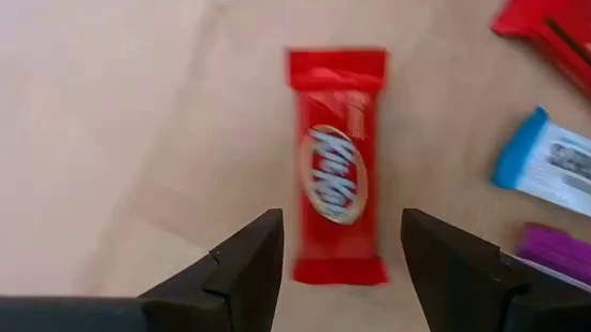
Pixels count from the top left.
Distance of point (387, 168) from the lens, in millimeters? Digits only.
142
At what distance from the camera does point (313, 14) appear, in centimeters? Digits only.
13.5
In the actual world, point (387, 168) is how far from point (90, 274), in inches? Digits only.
5.3
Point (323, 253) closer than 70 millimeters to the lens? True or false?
false
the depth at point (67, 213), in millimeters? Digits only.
149
